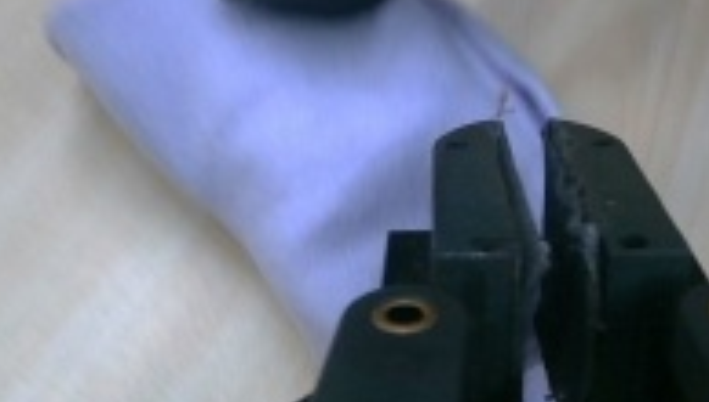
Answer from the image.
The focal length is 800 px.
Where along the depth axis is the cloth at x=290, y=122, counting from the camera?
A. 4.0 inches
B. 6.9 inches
A. 4.0 inches

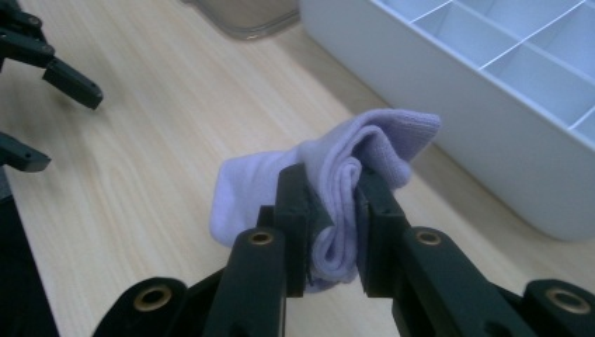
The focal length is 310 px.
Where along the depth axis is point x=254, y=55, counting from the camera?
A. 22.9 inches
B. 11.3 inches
B. 11.3 inches

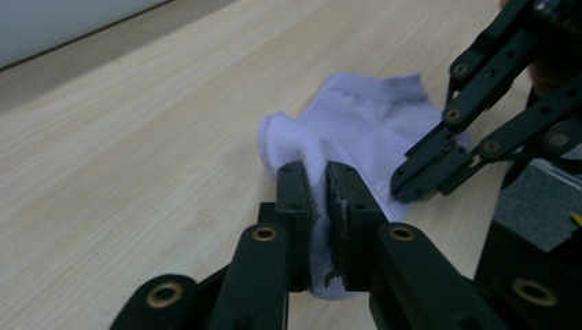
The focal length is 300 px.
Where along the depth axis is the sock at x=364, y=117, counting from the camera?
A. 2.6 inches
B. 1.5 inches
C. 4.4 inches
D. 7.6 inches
D. 7.6 inches

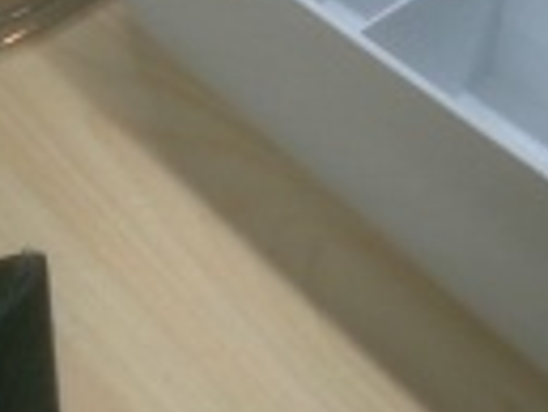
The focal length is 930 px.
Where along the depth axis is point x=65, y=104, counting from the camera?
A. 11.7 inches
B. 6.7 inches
A. 11.7 inches

